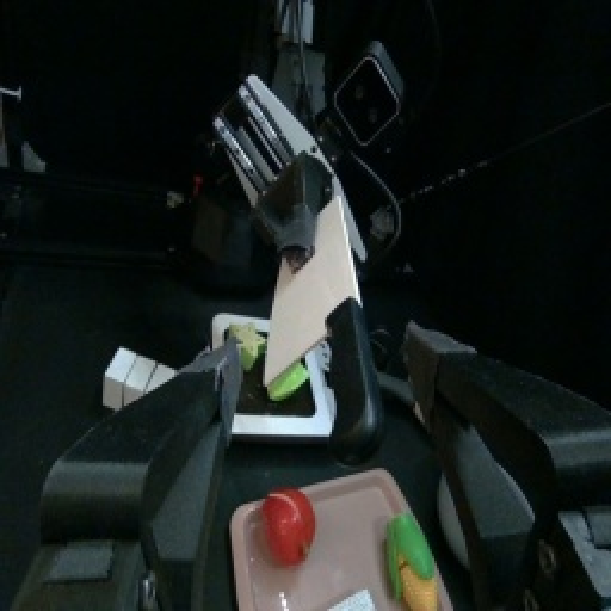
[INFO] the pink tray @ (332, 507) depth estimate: 16.3 inches
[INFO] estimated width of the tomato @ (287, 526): 1.8 inches
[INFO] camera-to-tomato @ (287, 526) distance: 13.3 inches
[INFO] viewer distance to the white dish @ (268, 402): 16.6 inches
